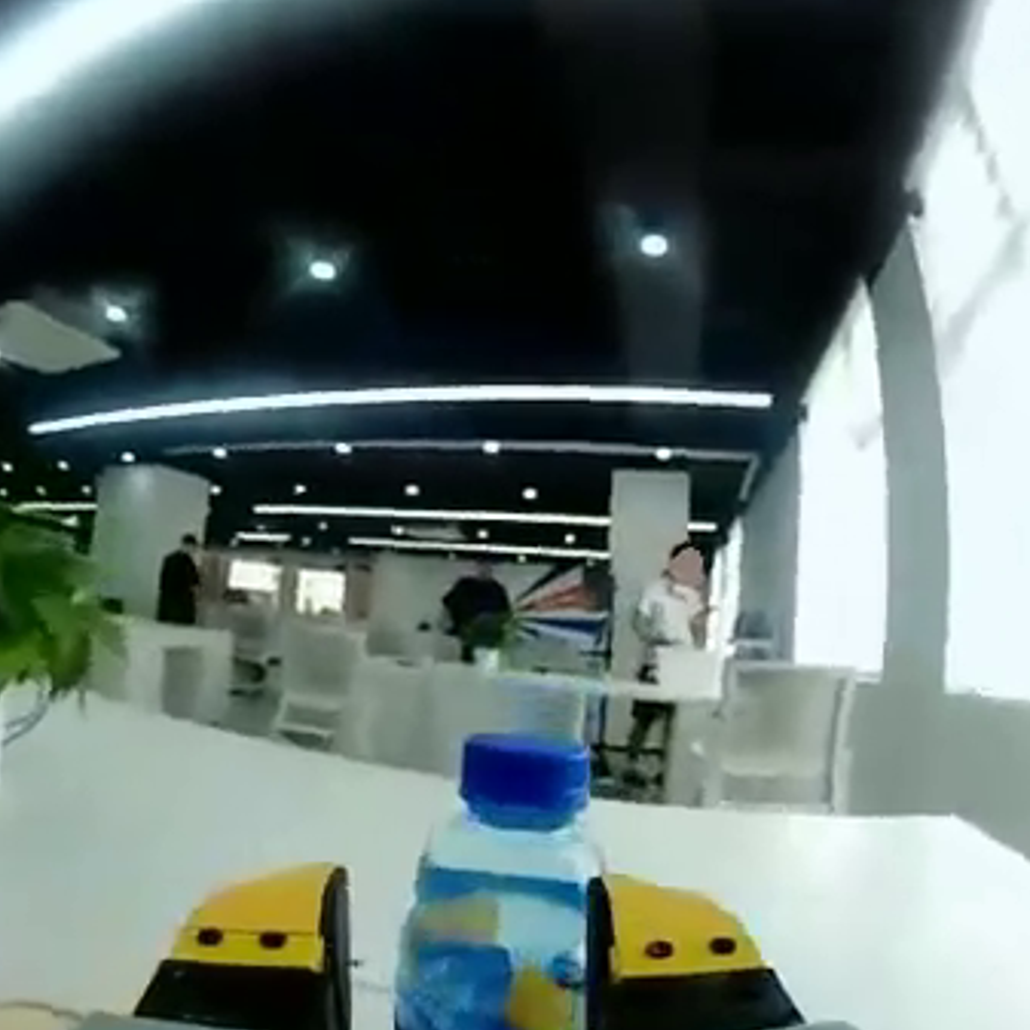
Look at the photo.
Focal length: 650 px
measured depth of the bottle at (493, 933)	16 cm
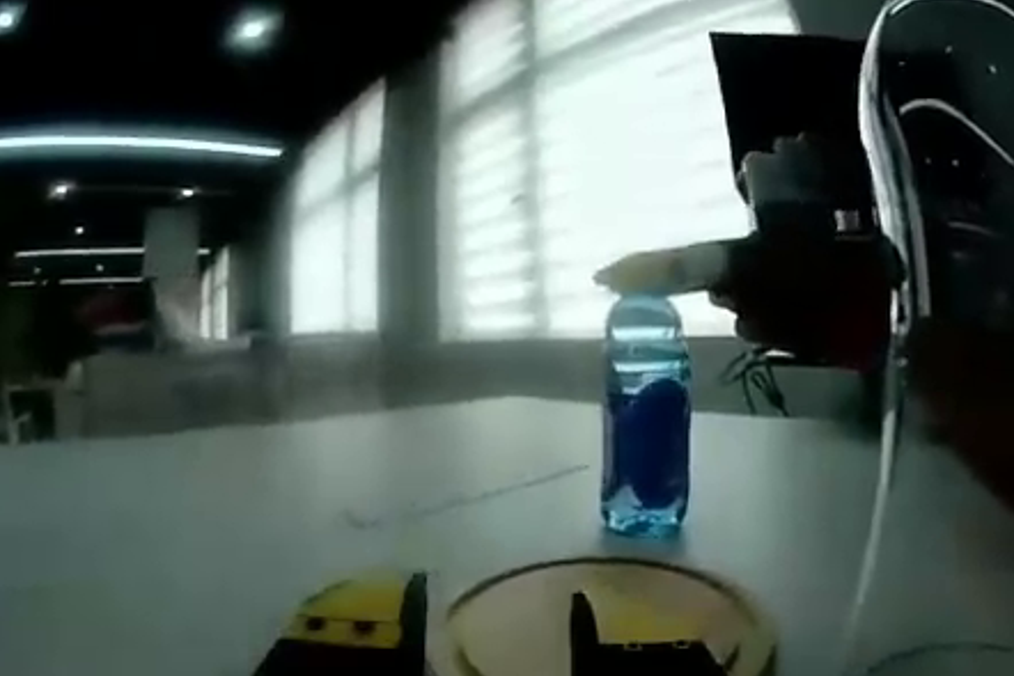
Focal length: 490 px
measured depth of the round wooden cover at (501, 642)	20 cm
